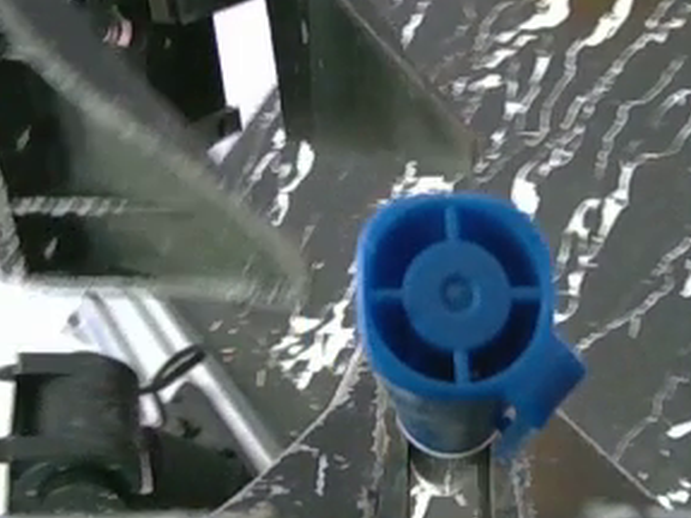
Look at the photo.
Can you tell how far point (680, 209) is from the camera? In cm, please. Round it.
The depth is 45 cm.
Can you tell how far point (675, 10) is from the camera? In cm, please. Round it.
The depth is 51 cm.
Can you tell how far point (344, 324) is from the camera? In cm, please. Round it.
The depth is 60 cm.
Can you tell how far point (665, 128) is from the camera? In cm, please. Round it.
The depth is 48 cm.
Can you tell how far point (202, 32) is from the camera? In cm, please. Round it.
The depth is 31 cm.
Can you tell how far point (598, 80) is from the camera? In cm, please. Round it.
The depth is 53 cm.
